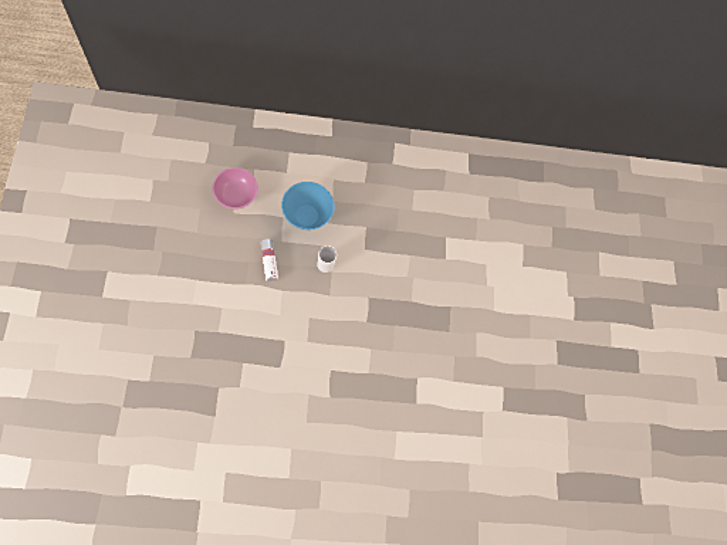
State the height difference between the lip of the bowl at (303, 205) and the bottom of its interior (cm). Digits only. 4.3
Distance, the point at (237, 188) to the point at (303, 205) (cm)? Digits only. 11.9
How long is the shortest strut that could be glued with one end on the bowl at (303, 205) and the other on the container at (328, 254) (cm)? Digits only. 3.6
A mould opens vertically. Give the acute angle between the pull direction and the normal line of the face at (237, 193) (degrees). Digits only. 1
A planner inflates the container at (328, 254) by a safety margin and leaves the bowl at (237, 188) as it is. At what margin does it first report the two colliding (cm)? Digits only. 15.0
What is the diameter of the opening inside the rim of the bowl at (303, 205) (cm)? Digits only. 8.7
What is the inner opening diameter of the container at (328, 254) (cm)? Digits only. 2.9
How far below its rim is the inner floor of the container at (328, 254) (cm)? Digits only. 5.0
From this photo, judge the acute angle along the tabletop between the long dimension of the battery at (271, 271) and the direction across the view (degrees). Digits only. 80
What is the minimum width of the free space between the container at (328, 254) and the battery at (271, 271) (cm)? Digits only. 7.0
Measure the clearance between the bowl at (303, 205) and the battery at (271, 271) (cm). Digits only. 4.4
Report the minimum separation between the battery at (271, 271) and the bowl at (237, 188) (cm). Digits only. 6.6
